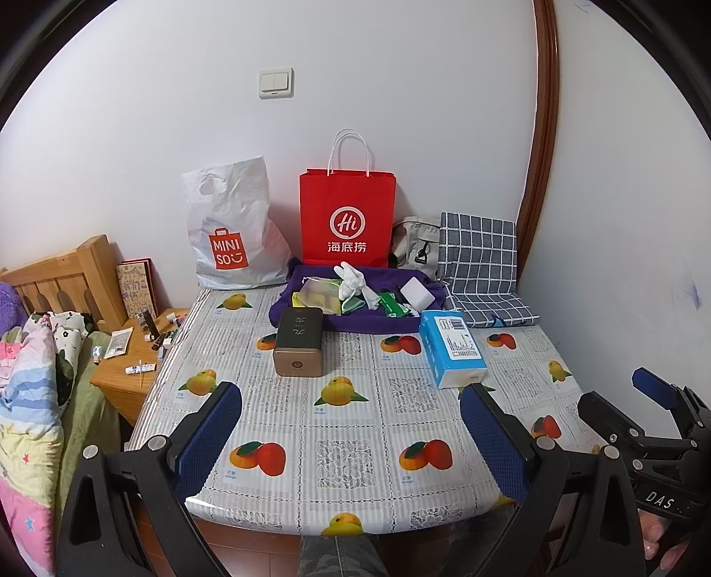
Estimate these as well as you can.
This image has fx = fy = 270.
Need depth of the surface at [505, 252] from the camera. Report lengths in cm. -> I'd say 67.0 centimeters.
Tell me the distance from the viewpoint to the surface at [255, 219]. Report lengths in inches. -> Roughly 21.5 inches.
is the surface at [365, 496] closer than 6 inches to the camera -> no
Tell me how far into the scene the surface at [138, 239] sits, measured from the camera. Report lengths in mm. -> Approximately 707 millimeters.
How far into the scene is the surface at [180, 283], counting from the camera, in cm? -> Maybe 81.2 centimeters.
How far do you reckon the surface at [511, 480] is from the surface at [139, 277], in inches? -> Roughly 41.5 inches.
